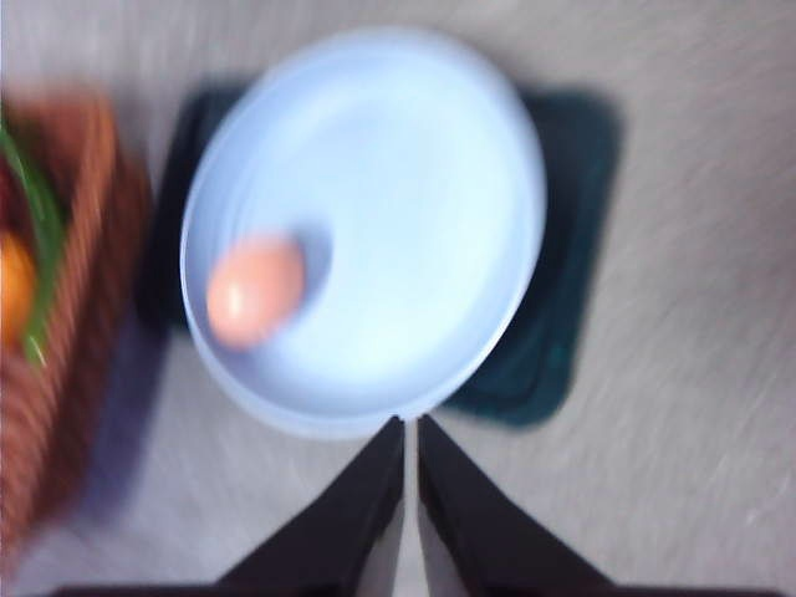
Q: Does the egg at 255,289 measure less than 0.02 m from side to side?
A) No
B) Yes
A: A
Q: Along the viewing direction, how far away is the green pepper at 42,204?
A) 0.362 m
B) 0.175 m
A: A
